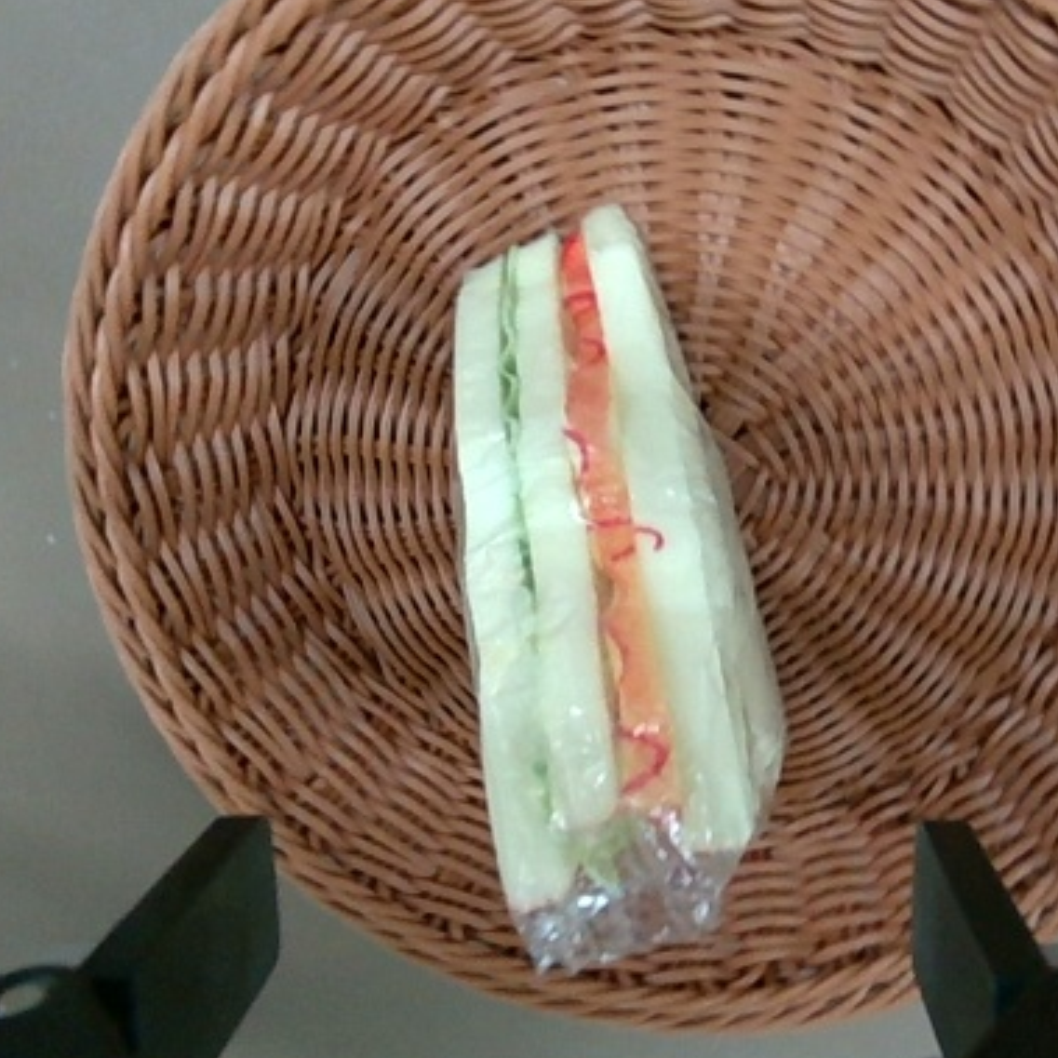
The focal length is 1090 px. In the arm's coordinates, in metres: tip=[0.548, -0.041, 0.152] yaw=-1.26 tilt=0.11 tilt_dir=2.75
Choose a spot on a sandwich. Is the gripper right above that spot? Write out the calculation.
Sandwich: at (604, 587)
Going straight down, the gripper lands at: (628, 732)
Offset right in the picture ~ -0.006 m
Offset up in the picture ~ 0.021 m
Picture right, in the arm's axes = (cos(yaw), sin(yaw)) = (cos(-1.26), sin(-1.26)) = (0.306, -0.952)
Picture up, in the arm's axes = (-sin(yaw), cos(yaw)) = (0.952, 0.306)
Move = offset right * picture right + offset up * picture up = -0.006 * (0.306, -0.952) + 0.021 * (0.952, 0.306) = (0.018, 0.012) m
Target = tip + move = (0.548, -0.041) + (0.018, 0.012) = (0.566, -0.029) m
Distance to move = sqrt(0.018**2 + 0.012**2) = 0.022 m
Lined up (within 0.02 m)? 0.022 >= 0.02, so no
